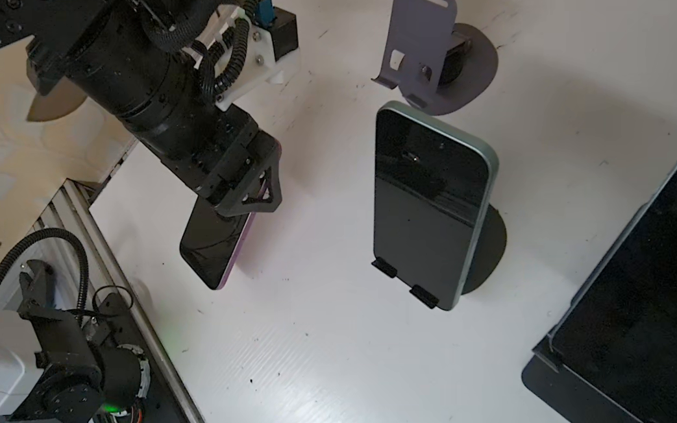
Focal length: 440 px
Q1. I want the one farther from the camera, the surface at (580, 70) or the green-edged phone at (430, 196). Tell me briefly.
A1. My answer is the surface at (580, 70).

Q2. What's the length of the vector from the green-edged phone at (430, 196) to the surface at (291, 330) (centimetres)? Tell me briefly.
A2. It comes to 20.6cm.

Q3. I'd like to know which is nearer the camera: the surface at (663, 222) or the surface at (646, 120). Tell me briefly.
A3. The surface at (663, 222), it seems.

